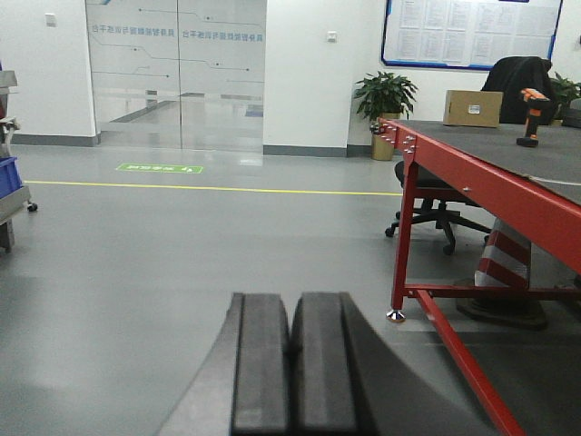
Taking depth into account, the point at <429, 123> and the point at <346, 260> are 0.83 metres apart.
The real-world distance between the point at <470, 178> and the point at <140, 248> is approximately 1.79 metres.
In this photo, of the point at <338, 311> and the point at <429, 123>, the more distant one is the point at <429, 123>.
In camera coordinates, the point at <140, 248> has a depth of 2.42 metres.
In the comparison between the point at <346, 260> and the point at <111, 403>, the closer to the camera is the point at <111, 403>.
In camera coordinates, the point at <470, 178> has a depth of 1.22 metres.
